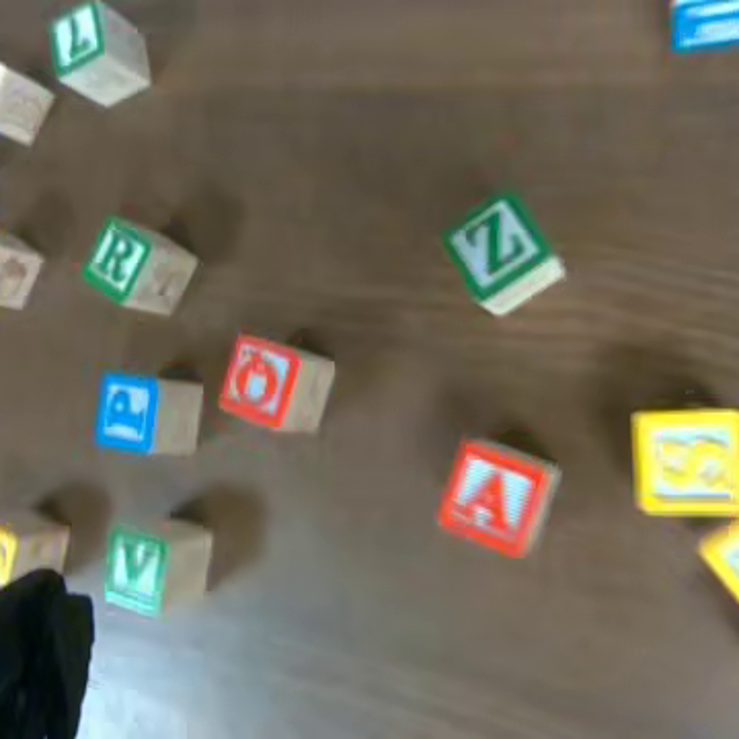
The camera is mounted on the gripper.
| fingertip-to-cube at (x=101, y=60) lateral offset | left 0.136 meters |
| EE-frame vertical error the cube at (x=101, y=60) | up 0.073 meters |
| forward reach from the jaw tips to the cube at (x=101, y=60) | 0.262 meters |
